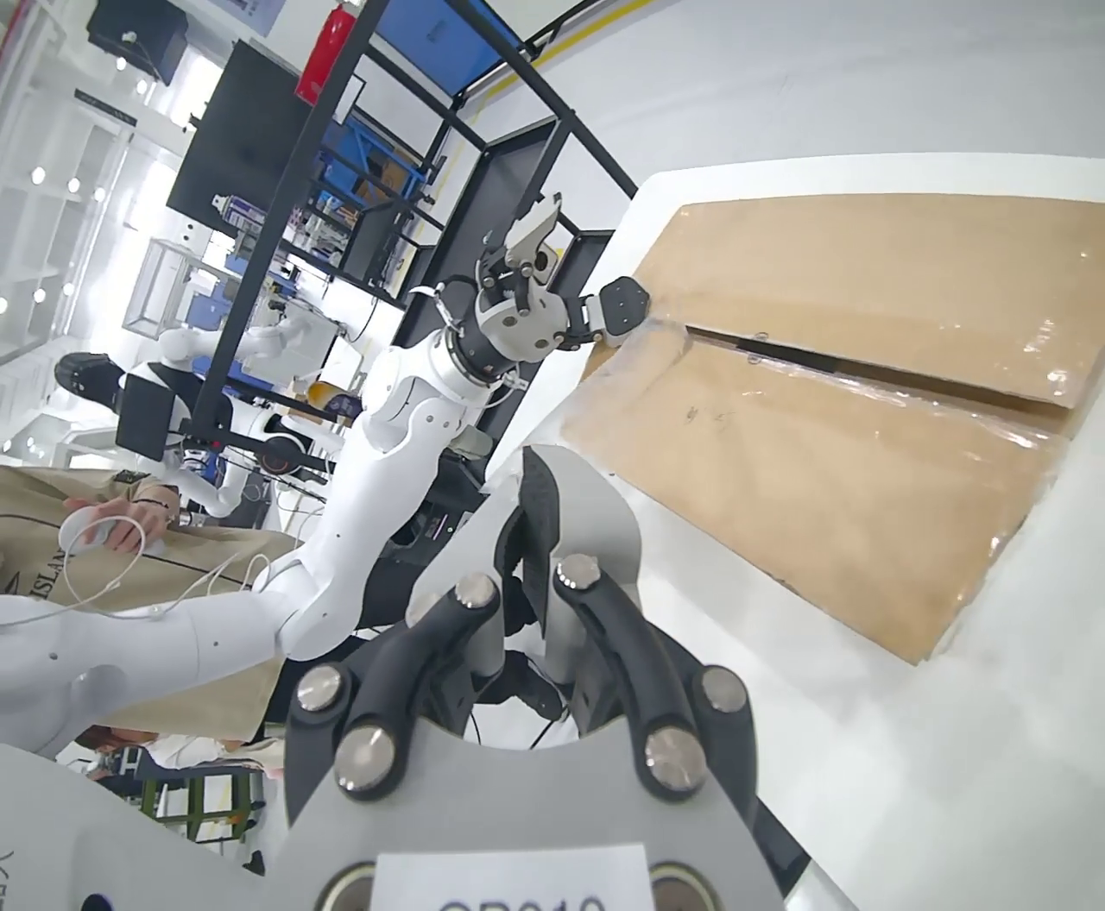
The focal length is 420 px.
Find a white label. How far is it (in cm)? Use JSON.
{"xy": [584, 877], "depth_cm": 4.7}
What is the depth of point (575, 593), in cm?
7.9
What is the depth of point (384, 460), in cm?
41.0
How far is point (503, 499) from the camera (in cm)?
11.2
